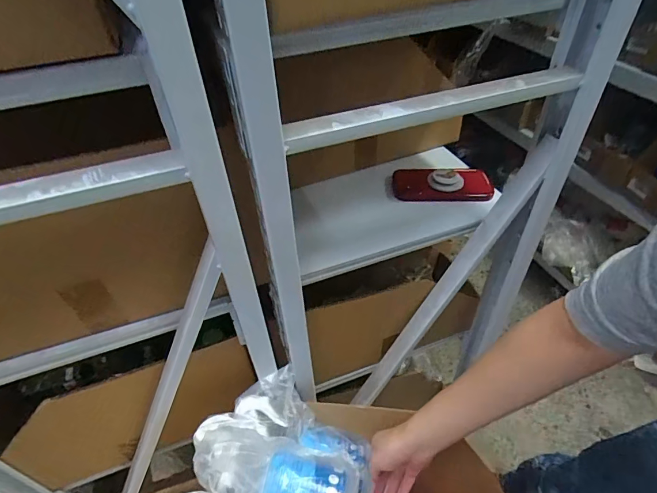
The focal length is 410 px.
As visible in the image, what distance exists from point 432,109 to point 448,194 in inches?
11.02

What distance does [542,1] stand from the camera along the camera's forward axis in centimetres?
41.9

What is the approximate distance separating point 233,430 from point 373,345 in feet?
0.98

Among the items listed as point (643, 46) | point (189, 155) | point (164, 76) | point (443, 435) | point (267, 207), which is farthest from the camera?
point (643, 46)

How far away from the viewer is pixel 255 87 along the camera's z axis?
1.029ft

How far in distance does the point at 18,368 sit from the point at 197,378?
0.777ft

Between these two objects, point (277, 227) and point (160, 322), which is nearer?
point (277, 227)

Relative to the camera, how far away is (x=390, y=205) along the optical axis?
2.164ft

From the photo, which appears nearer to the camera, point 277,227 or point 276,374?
point 277,227

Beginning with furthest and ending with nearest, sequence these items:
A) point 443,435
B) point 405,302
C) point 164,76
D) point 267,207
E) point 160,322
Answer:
point 405,302
point 160,322
point 443,435
point 267,207
point 164,76

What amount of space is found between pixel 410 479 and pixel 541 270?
1.07 metres

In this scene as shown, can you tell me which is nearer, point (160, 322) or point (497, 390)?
point (497, 390)

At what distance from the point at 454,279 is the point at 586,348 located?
10.79 inches

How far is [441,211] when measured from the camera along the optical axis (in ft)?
2.11

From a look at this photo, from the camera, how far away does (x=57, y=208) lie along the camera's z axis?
12.45 inches

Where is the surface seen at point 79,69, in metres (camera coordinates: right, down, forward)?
(-0.185, -0.132, 0.305)

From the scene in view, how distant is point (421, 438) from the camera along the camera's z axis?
0.46m

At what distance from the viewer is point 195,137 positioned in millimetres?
320

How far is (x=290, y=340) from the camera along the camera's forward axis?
21.04 inches

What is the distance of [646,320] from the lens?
0.29 metres

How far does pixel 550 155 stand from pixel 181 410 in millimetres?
653

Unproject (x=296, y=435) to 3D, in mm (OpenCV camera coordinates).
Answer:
(-44, 256, 557)

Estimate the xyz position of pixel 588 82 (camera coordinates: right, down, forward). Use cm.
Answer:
(28.4, -17.9, 44.7)
